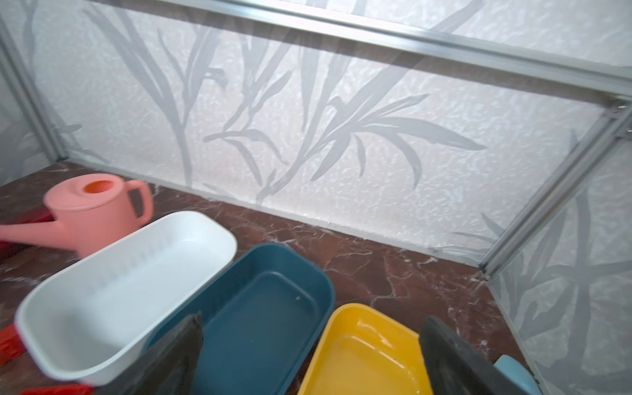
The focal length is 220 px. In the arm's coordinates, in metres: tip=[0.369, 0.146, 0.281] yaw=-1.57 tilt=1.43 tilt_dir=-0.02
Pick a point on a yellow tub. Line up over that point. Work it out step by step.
Yellow tub: pixel (367, 359)
Where the gripper would land: below the picture
Error right in the picture ≈ 0.126 m
Error up in the picture ≈ 0.095 m
Picture right, in the arm's axes = (cos(yaw), sin(yaw)) = (cos(-1.57), sin(-1.57)) = (0.001, -1.000)
Picture up, in the arm's axes = (-sin(yaw), cos(yaw)) = (1.000, 0.001)
Move = error right * picture right + error up * picture up = 0.126 * (0.001, -1.000) + 0.095 * (1.000, 0.001) = (0.095, -0.126) m
Target = tip + move = (0.369, 0.146) + (0.095, -0.126) = (0.464, 0.020) m
Length of the move = sqrt(0.095^2 + (-0.126)^2) = 0.158 m
Lined up before the move (within 0.02 m)? 0.158 >= 0.02, so no
